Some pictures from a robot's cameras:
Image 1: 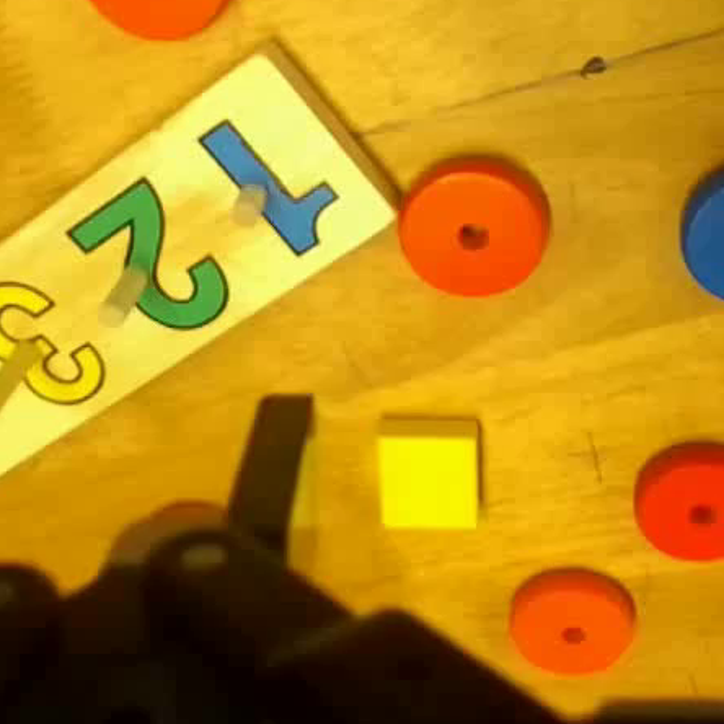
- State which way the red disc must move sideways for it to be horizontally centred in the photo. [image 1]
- left
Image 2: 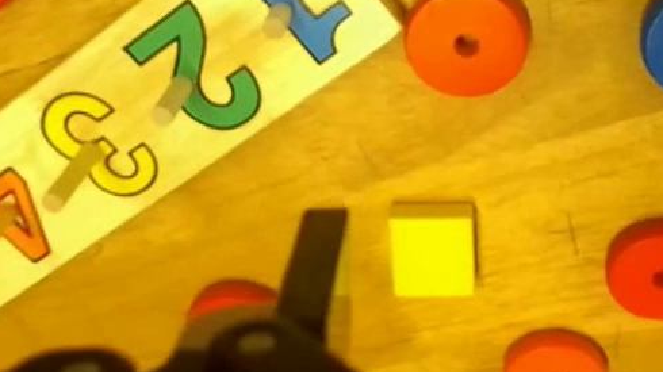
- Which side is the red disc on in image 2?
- right
